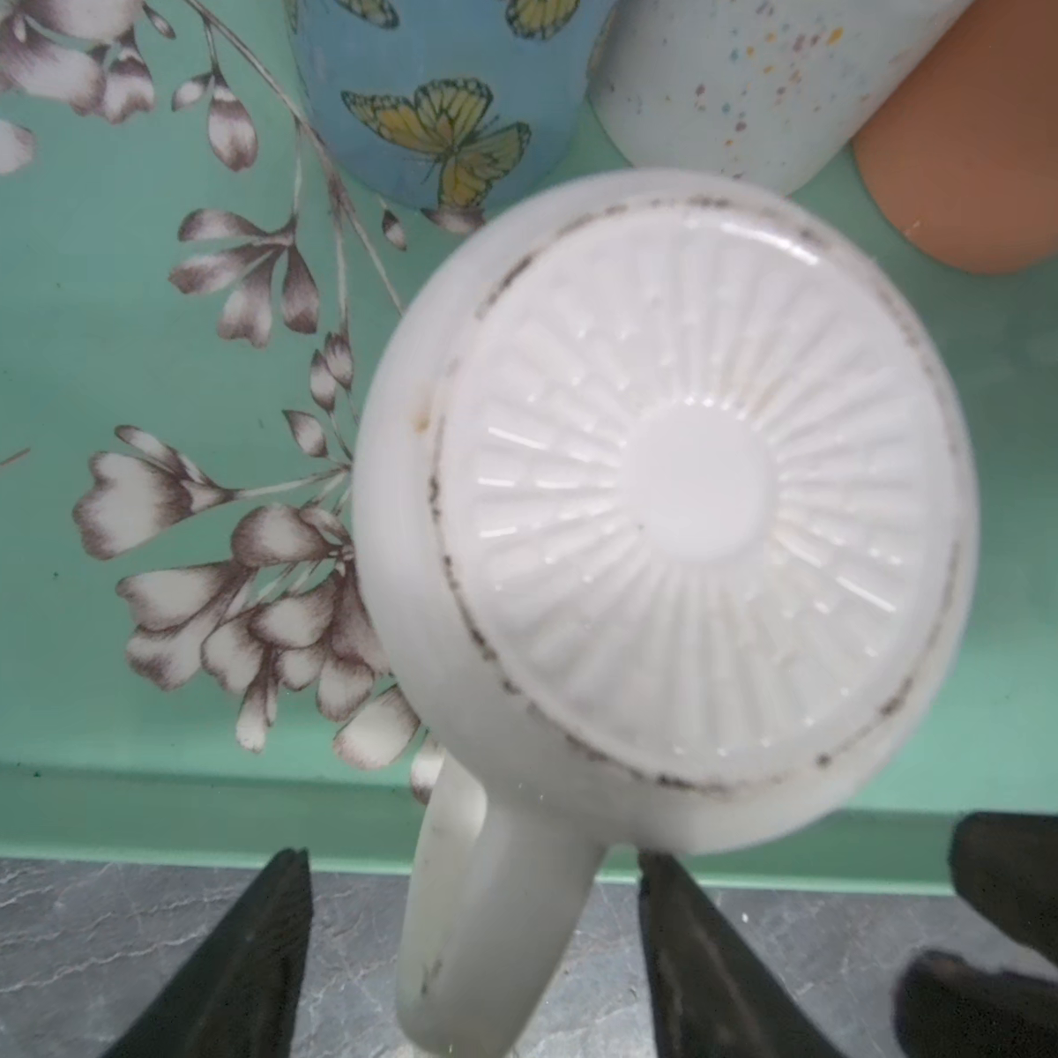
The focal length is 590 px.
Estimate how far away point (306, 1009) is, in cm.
14.8
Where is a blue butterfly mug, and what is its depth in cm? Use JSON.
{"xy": [443, 85], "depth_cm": 13.4}
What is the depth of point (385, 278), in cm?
16.9
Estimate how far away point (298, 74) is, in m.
0.173
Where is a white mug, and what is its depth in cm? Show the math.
Location: (666, 479)
Edges: (378, 631), (972, 575)
Apparent size = √((972 − 378)² + (631 − 575)²) = 597 px
Physical size ≈ 8.1 cm
Depth = focal length × physical size ÷ apparent size = 590 × 8.1 ÷ 597 = 8.0 cm
